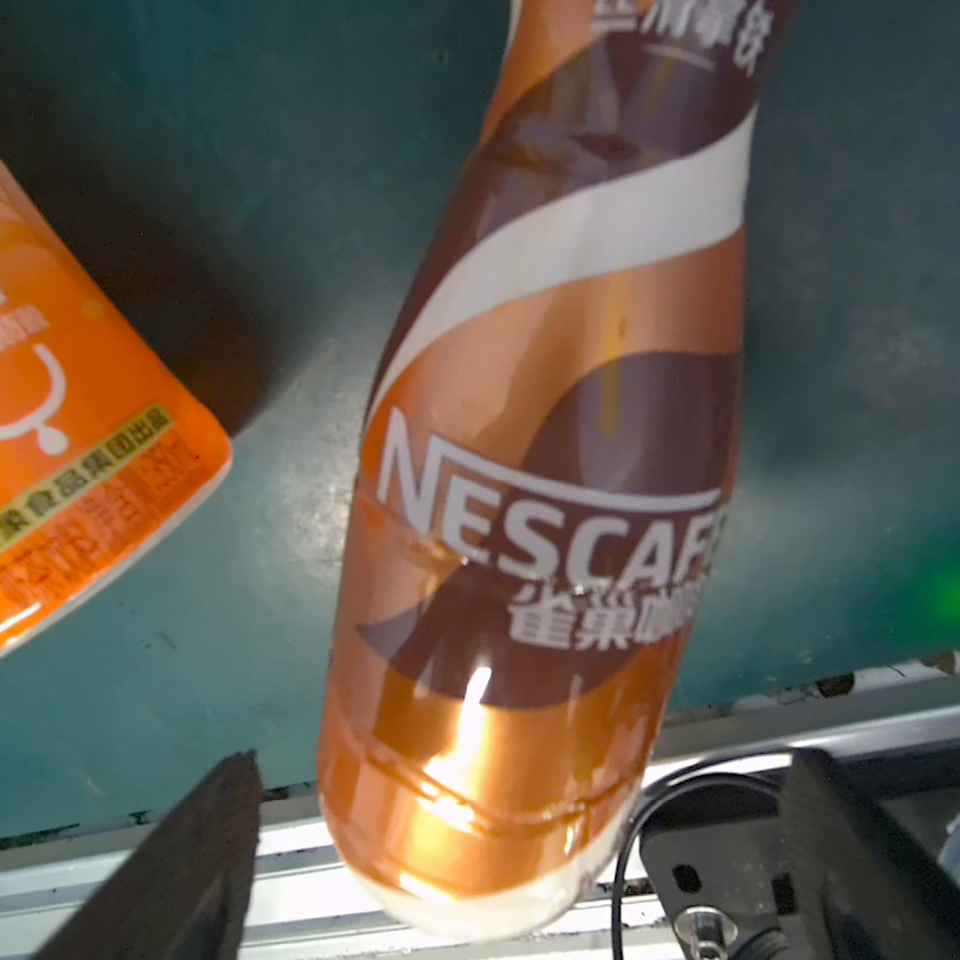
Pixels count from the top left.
**Question:** Report the distance the brown Nescafe bottle @ 564,436 lies ahead of the fingertips along the gripper's heading. Use meters.
**Answer:** 0.010 m

**Question:** For alignment with the brown Nescafe bottle @ 564,436, how much vertical motion in the tool frame does the gripper need?
[a] 0.048 m up [b] 0.048 m down
**Answer:** [a]

**Question:** What's the lateral misalignment of the brown Nescafe bottle @ 564,436 relative to the jaws, in meters?
**Answer:** 0.008 m to the right

